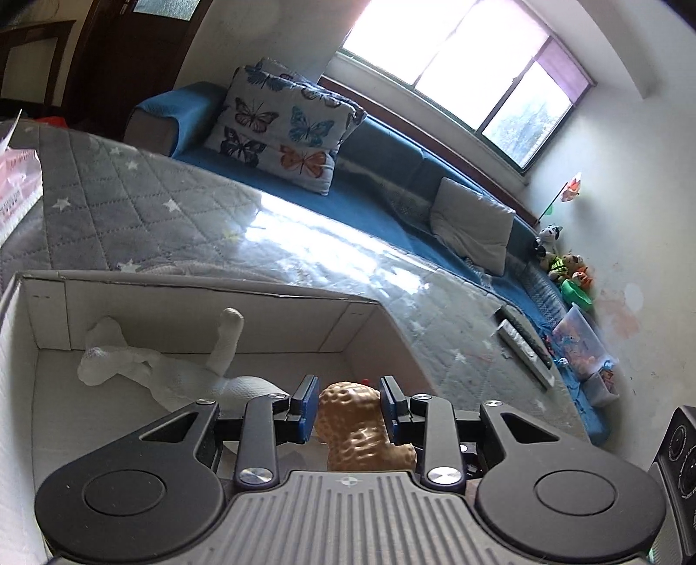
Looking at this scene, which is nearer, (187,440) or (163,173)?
(187,440)

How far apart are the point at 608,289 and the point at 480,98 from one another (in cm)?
186.5

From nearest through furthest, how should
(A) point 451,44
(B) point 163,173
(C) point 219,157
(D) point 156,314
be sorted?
(D) point 156,314 < (B) point 163,173 < (C) point 219,157 < (A) point 451,44

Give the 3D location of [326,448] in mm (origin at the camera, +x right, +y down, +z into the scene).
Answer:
(-19, 109, 228)

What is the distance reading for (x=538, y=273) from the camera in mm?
2050

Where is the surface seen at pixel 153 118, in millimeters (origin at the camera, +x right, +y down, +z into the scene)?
(-657, -619, 791)

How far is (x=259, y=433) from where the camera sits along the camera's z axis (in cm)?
7.9

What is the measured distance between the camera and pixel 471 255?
1.842m

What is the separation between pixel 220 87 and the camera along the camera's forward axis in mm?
1258

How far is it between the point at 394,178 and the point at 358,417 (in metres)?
1.811

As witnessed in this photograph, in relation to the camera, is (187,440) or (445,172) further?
(445,172)

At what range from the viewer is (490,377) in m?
0.425

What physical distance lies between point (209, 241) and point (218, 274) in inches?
2.25

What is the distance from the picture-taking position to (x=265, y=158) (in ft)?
4.167

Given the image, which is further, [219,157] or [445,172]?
[445,172]

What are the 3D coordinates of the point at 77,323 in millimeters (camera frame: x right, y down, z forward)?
(-173, 12, 150)

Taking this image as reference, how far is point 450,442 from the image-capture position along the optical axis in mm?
75

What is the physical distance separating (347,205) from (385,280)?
108.4cm

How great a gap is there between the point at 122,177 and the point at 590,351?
6.859 feet

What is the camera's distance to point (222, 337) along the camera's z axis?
18.2 centimetres

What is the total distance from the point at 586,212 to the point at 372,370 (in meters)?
2.577

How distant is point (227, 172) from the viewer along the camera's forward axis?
1.105 metres

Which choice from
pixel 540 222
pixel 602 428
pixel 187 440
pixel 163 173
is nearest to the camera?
pixel 187 440
